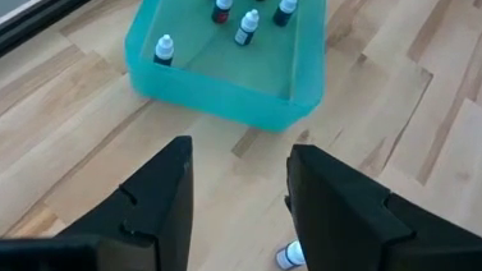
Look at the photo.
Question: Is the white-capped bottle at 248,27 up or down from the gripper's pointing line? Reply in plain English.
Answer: It's down in the gripper's frame.

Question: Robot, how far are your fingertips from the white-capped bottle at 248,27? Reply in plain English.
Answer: Distance is 31.2 centimeters.

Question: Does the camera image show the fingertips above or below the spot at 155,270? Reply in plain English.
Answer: The fingertips appear above the spot at 155,270 in the camera image.

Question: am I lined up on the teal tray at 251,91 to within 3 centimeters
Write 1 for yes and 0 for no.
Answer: 0

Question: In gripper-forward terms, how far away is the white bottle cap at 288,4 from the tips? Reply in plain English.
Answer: About 34.1 centimeters, forward only.

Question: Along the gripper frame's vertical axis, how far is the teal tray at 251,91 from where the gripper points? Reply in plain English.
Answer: It's 6.8 centimeters down.

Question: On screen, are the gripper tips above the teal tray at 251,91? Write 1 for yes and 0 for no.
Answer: 0.

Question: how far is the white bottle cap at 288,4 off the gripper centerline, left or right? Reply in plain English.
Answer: 7.3 centimeters to the right or so.

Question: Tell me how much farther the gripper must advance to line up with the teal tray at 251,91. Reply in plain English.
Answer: Around 22.7 centimeters to go.

